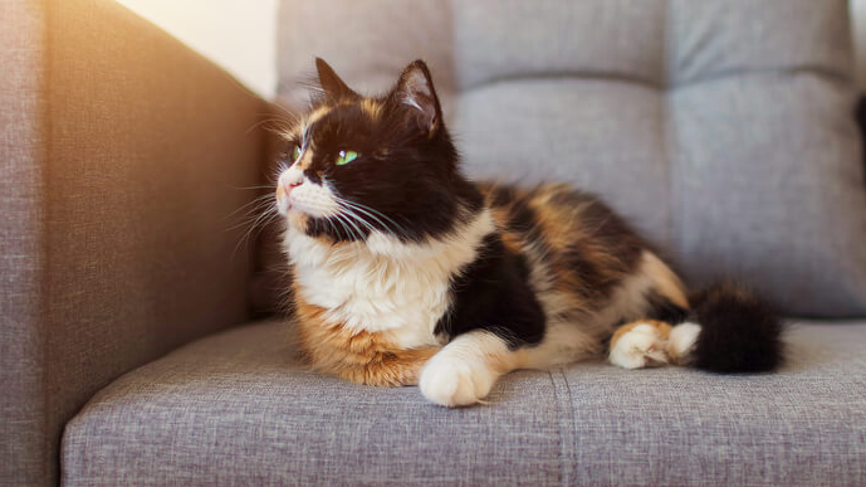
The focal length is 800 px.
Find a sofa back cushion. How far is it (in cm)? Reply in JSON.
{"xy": [620, 68], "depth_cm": 99.9}
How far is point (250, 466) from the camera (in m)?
0.549
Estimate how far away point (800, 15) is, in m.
0.983
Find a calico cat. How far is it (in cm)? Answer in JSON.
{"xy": [471, 263], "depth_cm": 69.0}
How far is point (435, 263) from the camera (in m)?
0.676
